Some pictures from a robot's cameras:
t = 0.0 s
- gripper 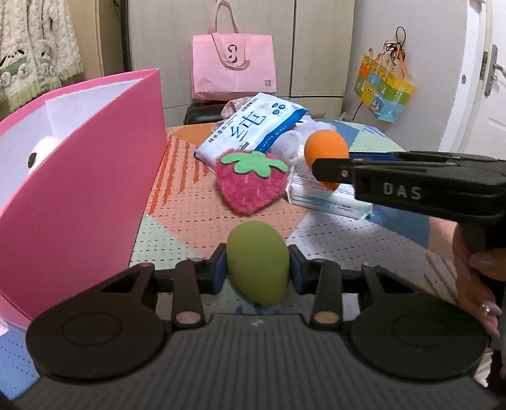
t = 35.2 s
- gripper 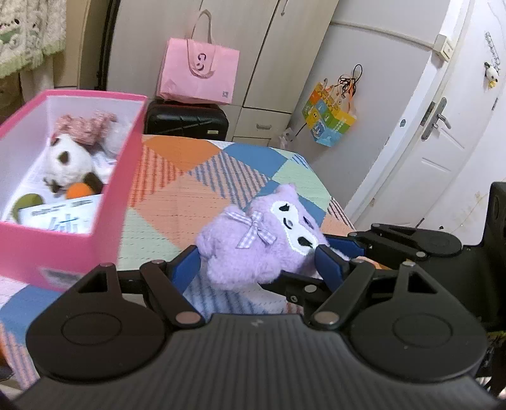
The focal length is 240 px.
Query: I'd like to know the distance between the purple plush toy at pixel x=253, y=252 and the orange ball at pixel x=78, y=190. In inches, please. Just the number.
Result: 9.3
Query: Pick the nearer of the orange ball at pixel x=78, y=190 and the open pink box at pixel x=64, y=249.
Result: open pink box
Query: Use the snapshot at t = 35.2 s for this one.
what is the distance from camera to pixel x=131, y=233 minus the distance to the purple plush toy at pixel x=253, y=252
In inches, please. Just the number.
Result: 4.8
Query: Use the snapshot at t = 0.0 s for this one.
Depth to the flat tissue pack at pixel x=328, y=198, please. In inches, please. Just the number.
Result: 8.1
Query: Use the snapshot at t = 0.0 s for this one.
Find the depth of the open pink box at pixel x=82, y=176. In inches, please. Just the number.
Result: 4.0
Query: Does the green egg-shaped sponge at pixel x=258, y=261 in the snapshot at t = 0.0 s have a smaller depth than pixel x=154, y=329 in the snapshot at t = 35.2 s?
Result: no
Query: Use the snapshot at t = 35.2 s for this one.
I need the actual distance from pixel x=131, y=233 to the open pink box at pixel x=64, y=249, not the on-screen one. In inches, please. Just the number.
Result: 5.4
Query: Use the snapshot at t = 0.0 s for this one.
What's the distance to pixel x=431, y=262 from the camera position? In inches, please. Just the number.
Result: 6.4
